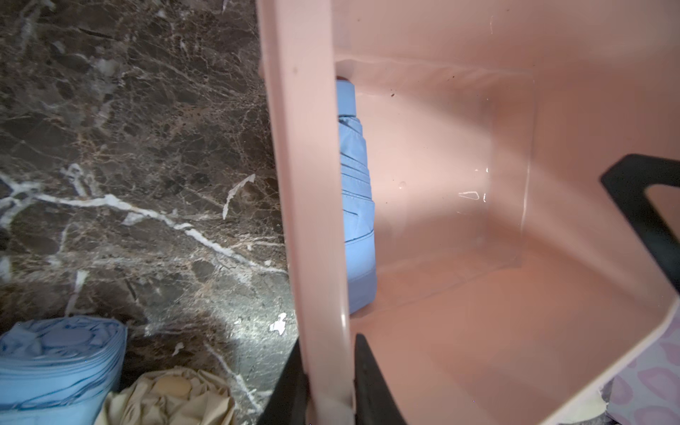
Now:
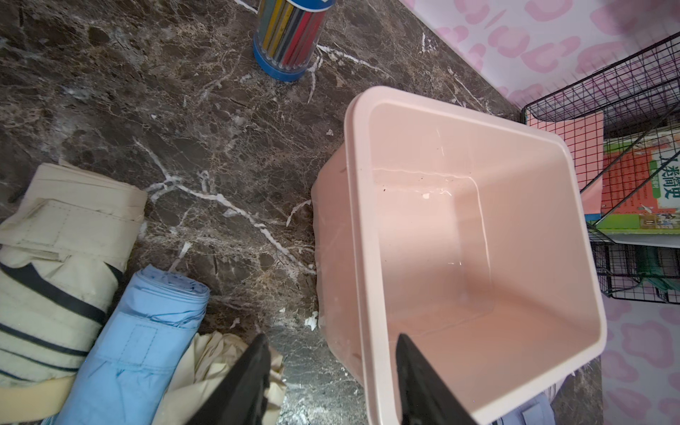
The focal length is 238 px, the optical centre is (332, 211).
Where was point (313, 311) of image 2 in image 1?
[279, 314]
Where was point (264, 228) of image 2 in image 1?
[190, 229]
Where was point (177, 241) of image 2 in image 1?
[64, 273]
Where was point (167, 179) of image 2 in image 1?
[15, 189]
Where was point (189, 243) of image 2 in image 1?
[84, 272]
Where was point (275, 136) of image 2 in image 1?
[177, 84]
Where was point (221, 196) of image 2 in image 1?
[113, 197]
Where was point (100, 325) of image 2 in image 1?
out of view
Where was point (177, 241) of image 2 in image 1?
[65, 272]
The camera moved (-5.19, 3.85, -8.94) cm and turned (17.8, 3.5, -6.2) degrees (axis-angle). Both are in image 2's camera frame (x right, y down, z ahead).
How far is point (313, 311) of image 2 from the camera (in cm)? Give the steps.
Same point in image 1: (279, 314)
Lens distortion: small
Corrected for the turn = (279, 314) rotated by (-17.8, -3.5, 6.2) degrees = (232, 413)
Disparity in y = 413 - 311 = 102 px
Pixels from centre = 413 - 211 = 202 px
Depth = (focal length * move down - pixels from centre * move ahead) / disparity = (238 * 3.85 - 202 * (-8.94)) / 102 = (916.3 - (-1805.88)) / 102 = 2722.18 / 102 = 26.7 cm
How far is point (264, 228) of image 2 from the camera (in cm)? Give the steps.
Same point in image 1: (190, 229)
Lens distortion: small
Corrected for the turn = (190, 229) rotated by (-17.8, -3.5, 6.2) degrees = (153, 291)
Disparity in x = 153 - 264 = -111 px
Pixels from centre = 153 - 332 = -179 px
Depth = (focal length * move right - pixels from centre * move ahead) / disparity = (238 * (-5.19) - (-179) * (-8.94)) / (-111) = (-1235.22 - 1600.26) / (-111) = -2835.48 / (-111) = 25.5 cm
